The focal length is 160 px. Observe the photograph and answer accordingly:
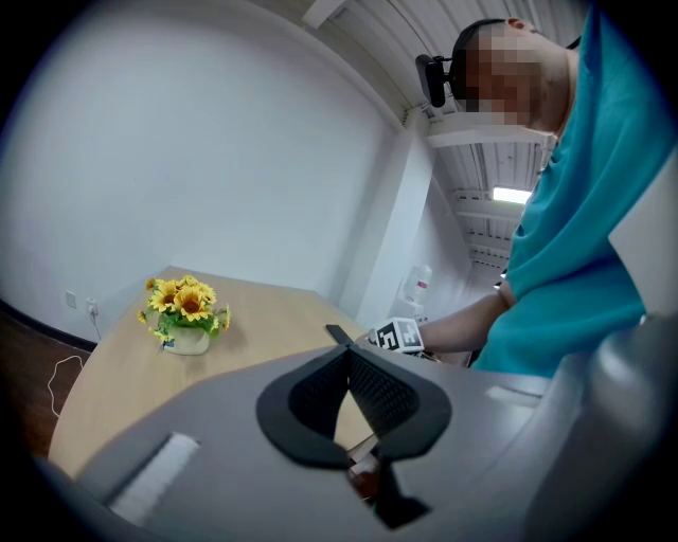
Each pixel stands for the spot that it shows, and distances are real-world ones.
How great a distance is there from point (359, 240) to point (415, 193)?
0.78m

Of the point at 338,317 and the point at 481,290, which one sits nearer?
the point at 338,317

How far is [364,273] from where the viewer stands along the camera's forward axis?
4.558ft

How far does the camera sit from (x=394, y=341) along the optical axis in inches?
10.28

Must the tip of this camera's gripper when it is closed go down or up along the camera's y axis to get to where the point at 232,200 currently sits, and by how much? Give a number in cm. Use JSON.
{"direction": "up", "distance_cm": 45.0}

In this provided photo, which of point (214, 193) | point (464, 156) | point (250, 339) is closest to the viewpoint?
point (250, 339)

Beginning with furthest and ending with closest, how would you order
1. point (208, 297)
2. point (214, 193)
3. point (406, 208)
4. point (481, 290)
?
point (481, 290) → point (406, 208) → point (214, 193) → point (208, 297)

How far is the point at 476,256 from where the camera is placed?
420.3cm

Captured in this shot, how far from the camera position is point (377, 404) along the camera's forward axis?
0.07m

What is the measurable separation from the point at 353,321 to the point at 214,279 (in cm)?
82.5

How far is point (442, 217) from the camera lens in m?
2.60

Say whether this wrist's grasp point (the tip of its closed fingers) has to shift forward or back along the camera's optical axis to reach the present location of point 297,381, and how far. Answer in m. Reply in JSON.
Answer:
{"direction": "back", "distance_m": 0.051}

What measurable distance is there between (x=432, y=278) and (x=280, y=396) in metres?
3.46

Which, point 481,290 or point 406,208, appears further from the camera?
point 481,290

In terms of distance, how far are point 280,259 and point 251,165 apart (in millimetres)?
628

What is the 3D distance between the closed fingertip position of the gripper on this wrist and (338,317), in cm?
81.1

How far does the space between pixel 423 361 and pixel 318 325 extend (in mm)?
686

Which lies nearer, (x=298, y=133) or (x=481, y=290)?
(x=298, y=133)

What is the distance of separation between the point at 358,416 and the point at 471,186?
135.66 inches

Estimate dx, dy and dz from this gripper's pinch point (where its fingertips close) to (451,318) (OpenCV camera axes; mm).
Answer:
(253, 63, 218)

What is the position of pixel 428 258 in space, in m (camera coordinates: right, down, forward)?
(1.517, -0.184, 2.605)

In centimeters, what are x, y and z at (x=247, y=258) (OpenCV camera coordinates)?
(-59.7, -6.6, 92.6)

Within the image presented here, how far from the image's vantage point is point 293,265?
3.733 feet

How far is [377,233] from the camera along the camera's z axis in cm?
137.4

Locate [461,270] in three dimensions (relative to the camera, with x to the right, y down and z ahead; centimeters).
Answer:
(366.1, 3.6, 425.3)

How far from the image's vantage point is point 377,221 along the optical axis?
139.1cm

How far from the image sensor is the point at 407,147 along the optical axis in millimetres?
1275
